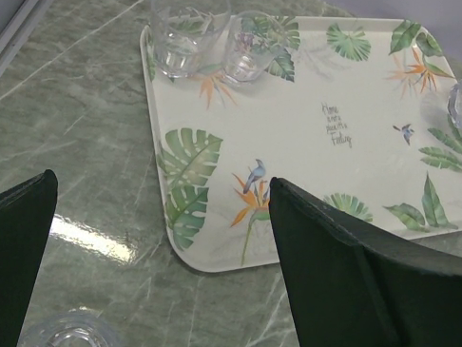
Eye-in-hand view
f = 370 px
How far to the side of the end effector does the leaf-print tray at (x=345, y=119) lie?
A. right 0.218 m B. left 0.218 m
A
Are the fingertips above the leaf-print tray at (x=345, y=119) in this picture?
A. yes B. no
B
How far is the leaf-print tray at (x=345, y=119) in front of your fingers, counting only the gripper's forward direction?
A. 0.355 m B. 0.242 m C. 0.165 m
B
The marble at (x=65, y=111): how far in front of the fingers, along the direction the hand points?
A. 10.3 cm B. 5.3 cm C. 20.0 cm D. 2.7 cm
C
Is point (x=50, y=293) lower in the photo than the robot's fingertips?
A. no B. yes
B
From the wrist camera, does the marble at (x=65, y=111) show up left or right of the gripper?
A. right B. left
B
